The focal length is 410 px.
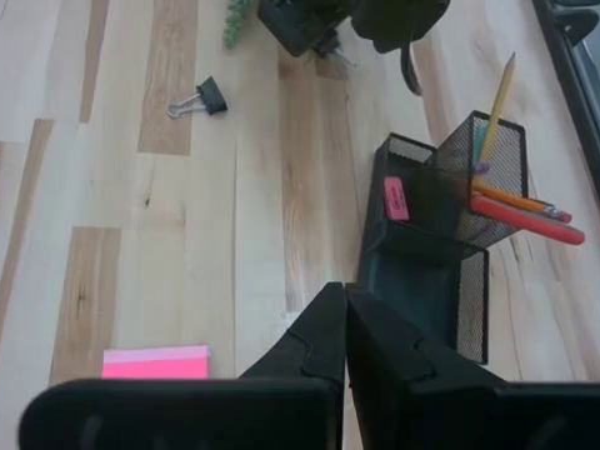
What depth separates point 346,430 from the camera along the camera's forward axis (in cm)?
32.9

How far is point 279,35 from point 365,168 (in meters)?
0.156

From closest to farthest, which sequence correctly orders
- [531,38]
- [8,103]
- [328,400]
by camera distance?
1. [328,400]
2. [8,103]
3. [531,38]

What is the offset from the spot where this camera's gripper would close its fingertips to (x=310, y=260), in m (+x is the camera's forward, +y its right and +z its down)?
(0.267, -0.002, 0.014)

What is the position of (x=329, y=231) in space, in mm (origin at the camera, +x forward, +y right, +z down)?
(392, 29, 7)

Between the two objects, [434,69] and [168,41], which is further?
[434,69]

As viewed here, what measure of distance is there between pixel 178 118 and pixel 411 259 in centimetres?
26.7

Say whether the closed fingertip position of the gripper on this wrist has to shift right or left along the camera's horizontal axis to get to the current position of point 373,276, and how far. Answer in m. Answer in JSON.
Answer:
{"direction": "right", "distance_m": 0.057}

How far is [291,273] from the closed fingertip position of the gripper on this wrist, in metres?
0.261

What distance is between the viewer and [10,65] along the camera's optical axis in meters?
0.375

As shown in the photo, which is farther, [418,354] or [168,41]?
[168,41]

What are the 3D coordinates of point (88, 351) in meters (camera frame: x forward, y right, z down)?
(0.306, -0.160, 0.096)

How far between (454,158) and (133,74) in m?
0.321

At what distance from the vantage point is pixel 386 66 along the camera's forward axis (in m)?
0.490

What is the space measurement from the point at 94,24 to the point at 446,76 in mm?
407

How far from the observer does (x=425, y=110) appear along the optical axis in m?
0.480

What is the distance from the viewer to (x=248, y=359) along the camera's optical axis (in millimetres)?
332

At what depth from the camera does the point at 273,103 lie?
43.1 cm

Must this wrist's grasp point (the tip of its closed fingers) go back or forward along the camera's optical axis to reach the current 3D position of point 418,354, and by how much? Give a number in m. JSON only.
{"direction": "back", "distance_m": 0.043}

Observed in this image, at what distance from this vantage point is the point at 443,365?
0.062 m

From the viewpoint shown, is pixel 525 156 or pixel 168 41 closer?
pixel 525 156

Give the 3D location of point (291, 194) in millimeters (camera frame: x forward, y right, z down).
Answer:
(397, -8, -30)

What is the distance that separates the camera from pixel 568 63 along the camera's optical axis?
1.826 ft

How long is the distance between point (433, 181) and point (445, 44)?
0.247m

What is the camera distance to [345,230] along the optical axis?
396 millimetres

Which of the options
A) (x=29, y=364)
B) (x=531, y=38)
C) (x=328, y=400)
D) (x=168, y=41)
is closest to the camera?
(x=328, y=400)

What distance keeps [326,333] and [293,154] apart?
351 mm
